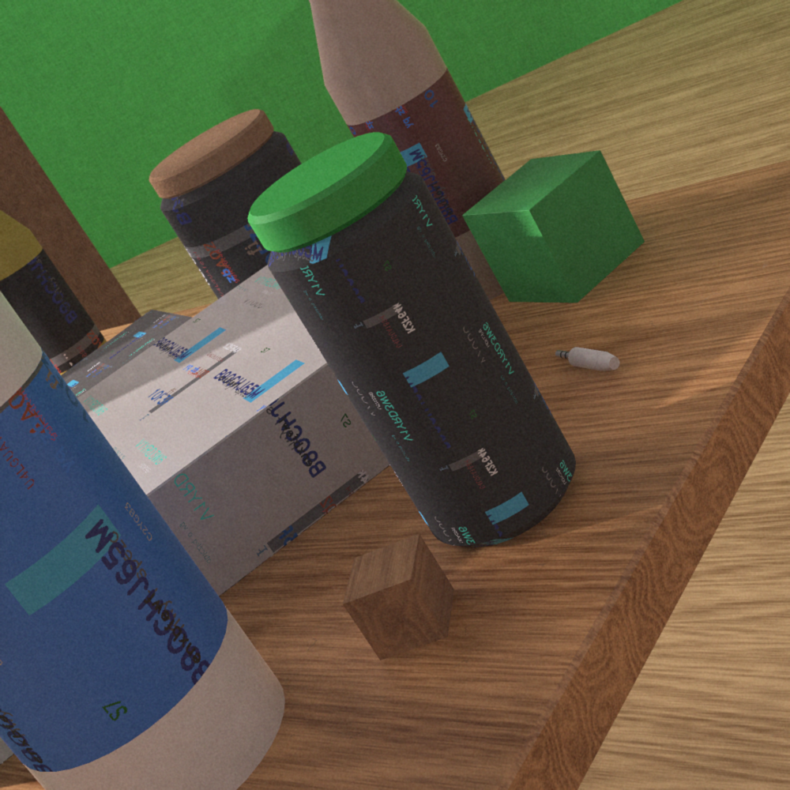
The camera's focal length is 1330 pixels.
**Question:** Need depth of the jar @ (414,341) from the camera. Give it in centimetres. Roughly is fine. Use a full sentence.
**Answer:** As far as I can tell, the jar @ (414,341) is 46 centimeters from the camera.

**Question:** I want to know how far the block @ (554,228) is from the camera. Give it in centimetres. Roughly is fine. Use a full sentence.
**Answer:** From where the picture was taken, the block @ (554,228) is about 64 centimeters away.

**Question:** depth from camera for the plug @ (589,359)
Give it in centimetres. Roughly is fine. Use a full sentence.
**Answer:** The plug @ (589,359) has a depth from the camera of 58 centimeters.

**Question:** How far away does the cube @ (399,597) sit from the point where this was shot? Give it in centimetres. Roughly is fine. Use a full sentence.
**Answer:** In this image, the depth of the cube @ (399,597) is roughly 46 centimeters.

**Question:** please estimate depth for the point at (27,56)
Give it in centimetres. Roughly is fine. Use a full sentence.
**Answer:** In camera coordinates, the point at (27,56) has a depth of 443 centimeters.

